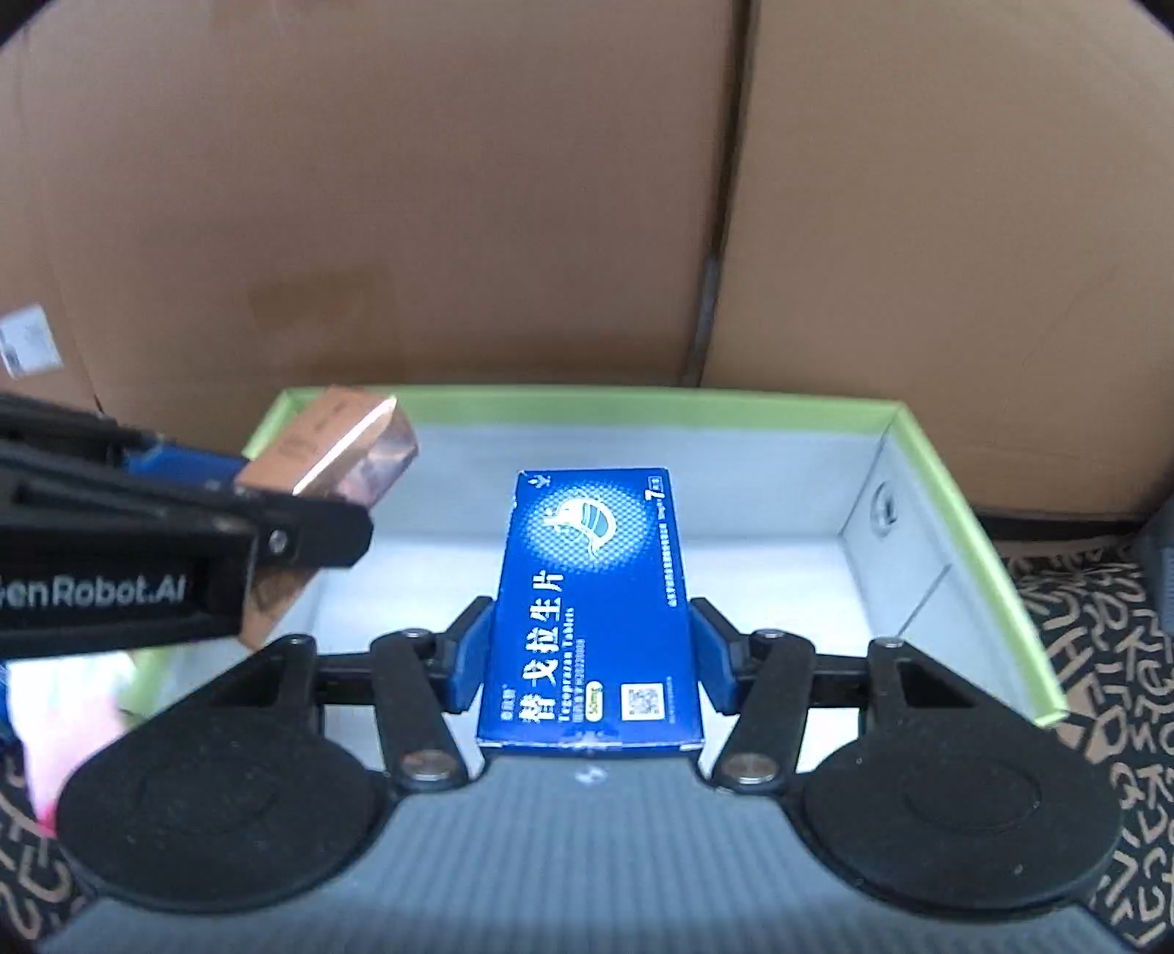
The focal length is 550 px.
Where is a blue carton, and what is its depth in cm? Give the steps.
Pixel: (595, 610)
Edge pixels: (494, 611), (690, 611)
Size in the image = 690 - 494 = 196 px
True size ≈ 4.3 cm
Depth = focal length × true size / size in the image = 550 × 4.3 / 196 = 12.1 cm
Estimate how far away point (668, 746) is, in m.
0.090
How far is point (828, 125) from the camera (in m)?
0.135
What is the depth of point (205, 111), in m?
0.121
